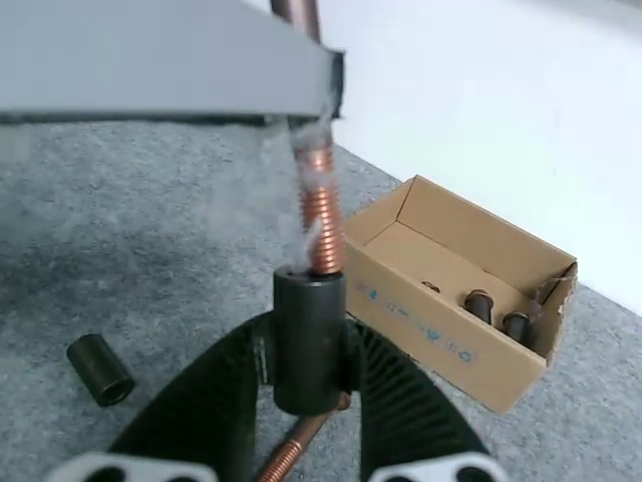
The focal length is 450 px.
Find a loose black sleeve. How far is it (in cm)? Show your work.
Location: (101, 371)
Edge pixels: (80, 337), (121, 400)
Apparent span = √((121 - 80)² + (400 - 337)²) = 75 px
Real span ≈ 3.7 cm
Distance from the camera = focal length · real span / apparent span = 450 · 3.7 / 75 = 22.2 cm
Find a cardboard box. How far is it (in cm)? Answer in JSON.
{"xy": [421, 321], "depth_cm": 27.8}
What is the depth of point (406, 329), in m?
0.287
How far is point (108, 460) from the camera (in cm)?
7.1
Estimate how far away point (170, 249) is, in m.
0.313
